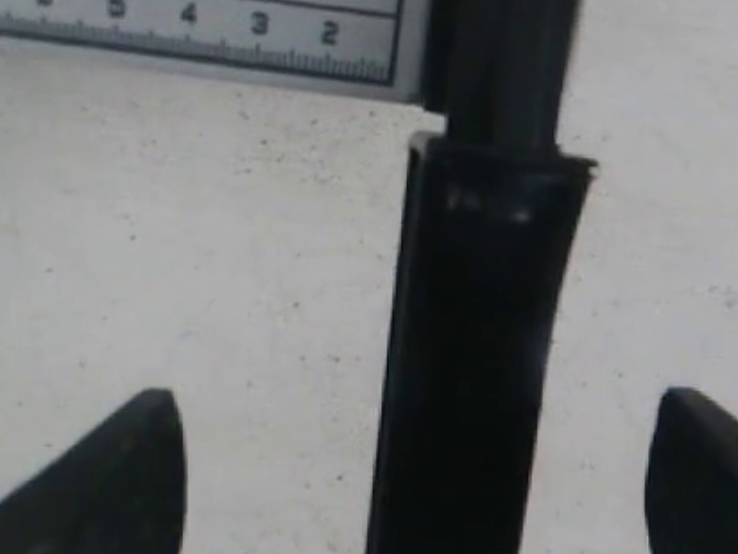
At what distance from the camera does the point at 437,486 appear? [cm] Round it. 11 cm
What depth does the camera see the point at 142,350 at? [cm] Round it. 18 cm
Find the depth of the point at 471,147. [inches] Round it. 4 in
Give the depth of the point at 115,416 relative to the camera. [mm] 109 mm
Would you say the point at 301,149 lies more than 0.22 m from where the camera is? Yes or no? no
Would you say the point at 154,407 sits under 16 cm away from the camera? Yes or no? yes
